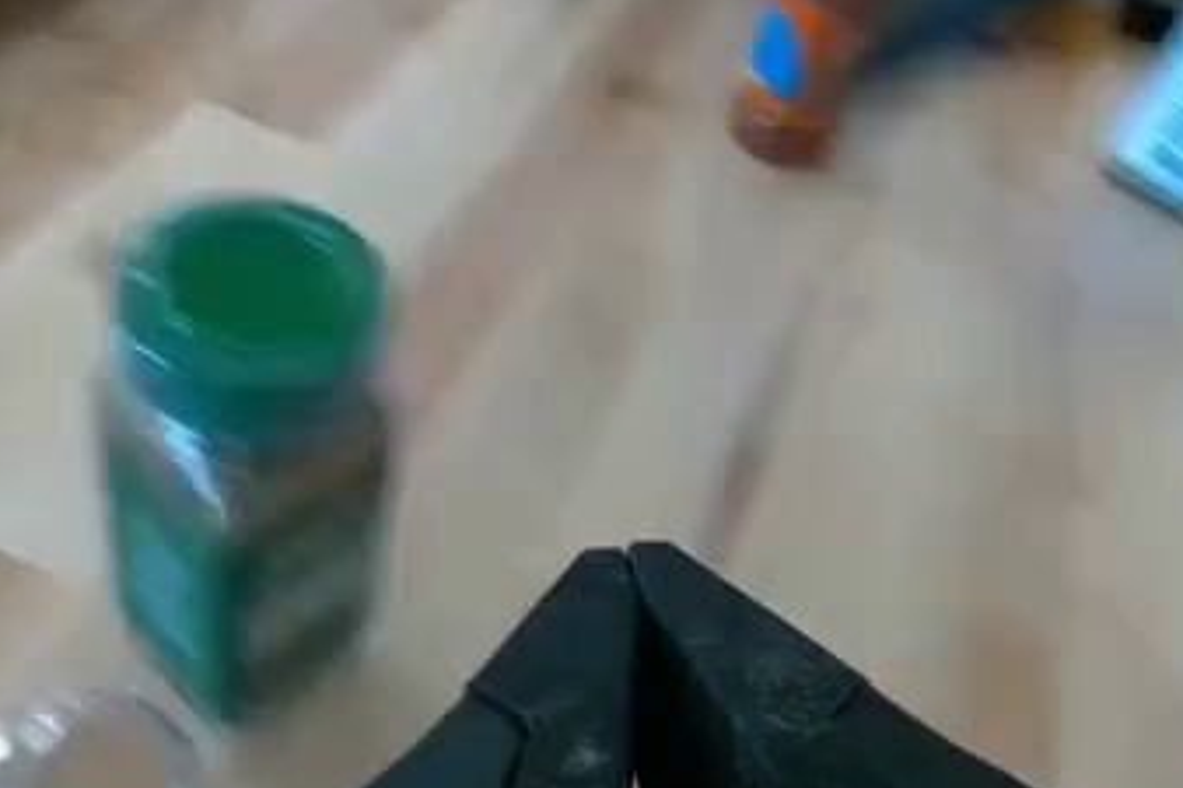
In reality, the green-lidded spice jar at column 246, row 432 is 48 millimetres wide.
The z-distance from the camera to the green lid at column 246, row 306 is 178 millimetres.
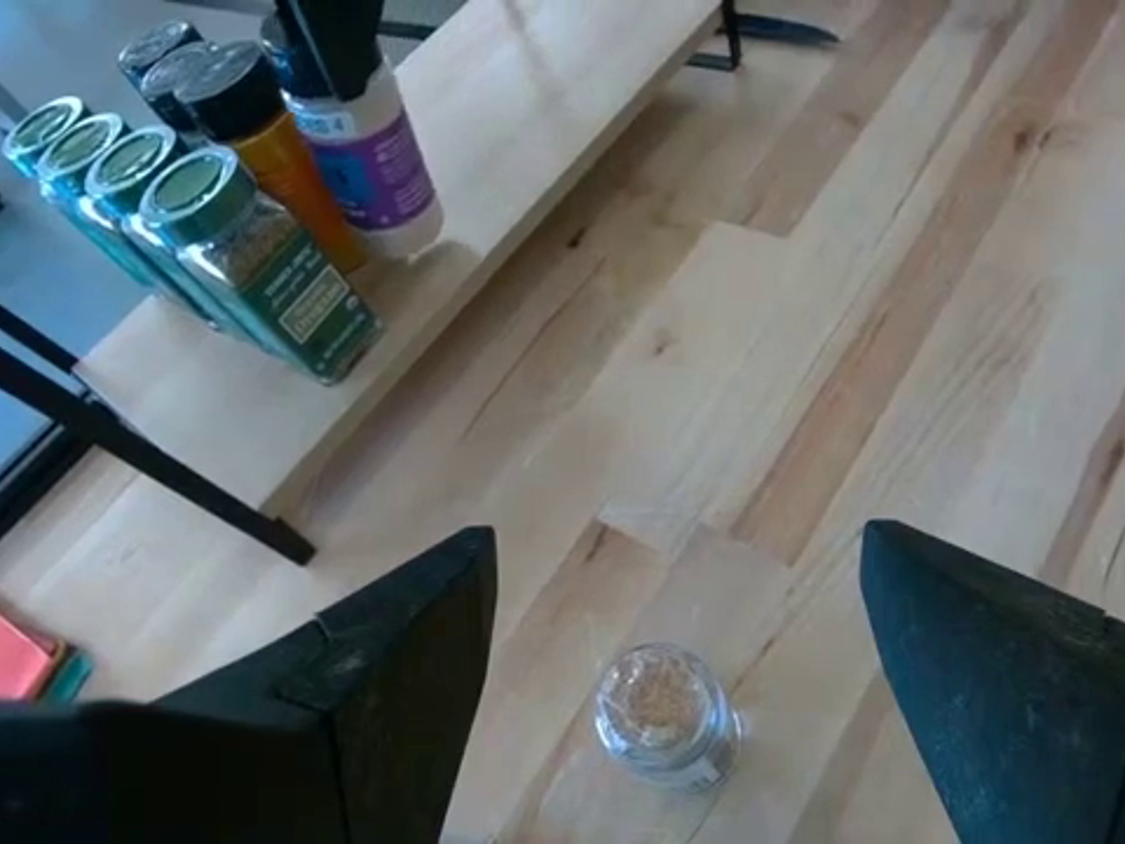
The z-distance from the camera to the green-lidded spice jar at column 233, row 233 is 299 millimetres.
